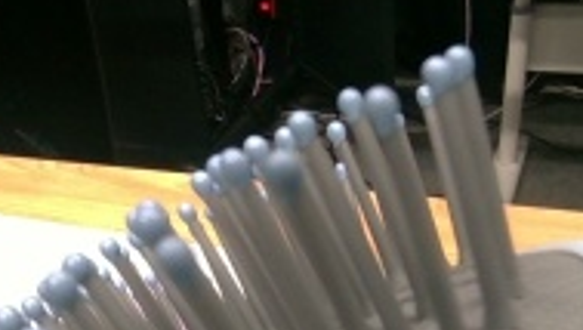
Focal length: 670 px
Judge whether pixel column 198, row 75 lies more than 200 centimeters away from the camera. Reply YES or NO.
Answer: NO.
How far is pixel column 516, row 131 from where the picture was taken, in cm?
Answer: Roughly 159.5 centimeters.
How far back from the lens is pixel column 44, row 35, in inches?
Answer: Roughly 53.4 inches.
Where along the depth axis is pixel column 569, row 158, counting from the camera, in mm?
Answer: Roughly 1759 millimeters.
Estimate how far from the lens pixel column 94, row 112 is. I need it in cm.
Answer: Roughly 140.7 centimeters.
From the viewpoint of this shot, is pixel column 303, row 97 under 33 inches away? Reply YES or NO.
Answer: NO.
